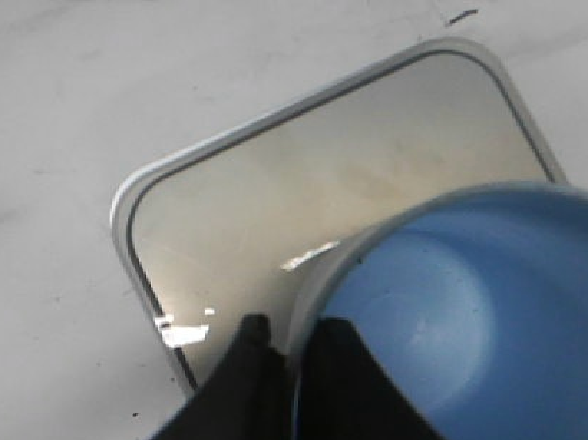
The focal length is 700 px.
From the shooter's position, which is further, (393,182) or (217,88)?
(217,88)

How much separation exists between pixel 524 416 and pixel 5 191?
0.627ft

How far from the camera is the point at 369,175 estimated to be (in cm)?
22.6

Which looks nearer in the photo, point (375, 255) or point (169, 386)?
point (375, 255)

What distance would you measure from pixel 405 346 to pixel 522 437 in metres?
0.034

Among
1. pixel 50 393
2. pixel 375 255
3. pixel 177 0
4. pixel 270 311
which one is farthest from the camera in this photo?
pixel 177 0

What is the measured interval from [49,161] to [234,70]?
76mm

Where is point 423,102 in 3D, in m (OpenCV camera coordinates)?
(0.043, -0.039, 0.232)

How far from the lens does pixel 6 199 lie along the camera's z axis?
25.6cm

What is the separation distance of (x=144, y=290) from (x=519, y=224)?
0.380 feet

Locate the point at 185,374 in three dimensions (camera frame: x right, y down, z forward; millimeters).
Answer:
(-33, 47, 217)

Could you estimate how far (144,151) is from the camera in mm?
261

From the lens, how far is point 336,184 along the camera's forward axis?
224 mm

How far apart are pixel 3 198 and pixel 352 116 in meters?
0.129

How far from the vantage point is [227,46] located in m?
0.268

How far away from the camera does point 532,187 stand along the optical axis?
0.154 metres

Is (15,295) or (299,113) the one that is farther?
(15,295)

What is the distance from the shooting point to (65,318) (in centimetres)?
25.2

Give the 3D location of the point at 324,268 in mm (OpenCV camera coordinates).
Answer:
(9, 14, 199)

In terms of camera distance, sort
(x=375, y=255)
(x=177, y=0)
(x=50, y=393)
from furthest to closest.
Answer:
(x=177, y=0), (x=50, y=393), (x=375, y=255)

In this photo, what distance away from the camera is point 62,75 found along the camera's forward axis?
26.3cm

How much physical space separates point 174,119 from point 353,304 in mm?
119

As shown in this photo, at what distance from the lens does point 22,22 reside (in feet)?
0.870
